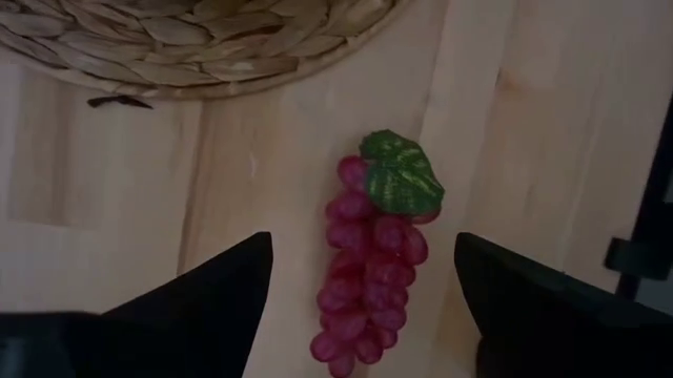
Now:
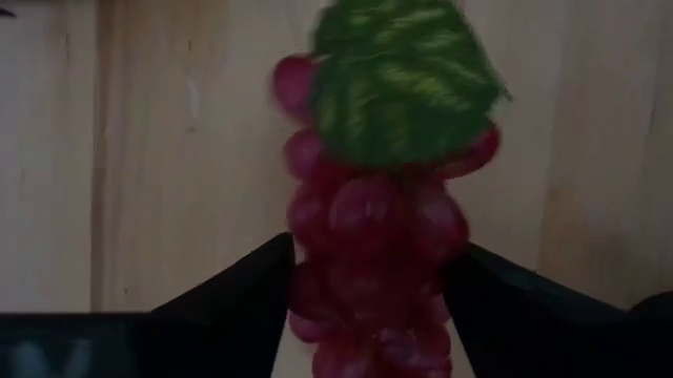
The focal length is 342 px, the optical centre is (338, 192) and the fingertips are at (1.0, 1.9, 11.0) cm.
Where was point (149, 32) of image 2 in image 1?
[231, 124]
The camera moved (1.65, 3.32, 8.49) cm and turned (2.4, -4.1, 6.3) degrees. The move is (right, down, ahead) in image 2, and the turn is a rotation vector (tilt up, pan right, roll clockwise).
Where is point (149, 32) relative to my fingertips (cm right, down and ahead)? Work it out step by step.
Same point in image 1: (231, 124)
Lens distortion: small
Without the rotation = (231, 124) rotated by (-2.4, 4.1, -6.3) degrees = (252, 150)
Parallax in y = 150 - 32 = 118 px
Pixels from centre = 150 - 192 = -42 px
Depth = (focal length * move down - pixels from centre * move ahead) / parallax = (342 * 3.32 - (-42) * 8.49) / 118 = (1135.44 - (-356.58)) / 118 = 1492.02 / 118 = 12.6 cm
Right of the camera = (x - centre x) * depth / focal length = (149 - 338) * 12.6 / 342 = -7.0 cm
Down from the camera = (y - centre y) * depth / focal length = (32 - 192) * 12.6 / 342 = -5.9 cm
Offset = (right, down, depth) - fingertips = (-7.0, -5.9, 12.6) - (1.0, 1.9, 11.0) = (-8.0, -7.8, 1.6) cm
Between the fingers? no
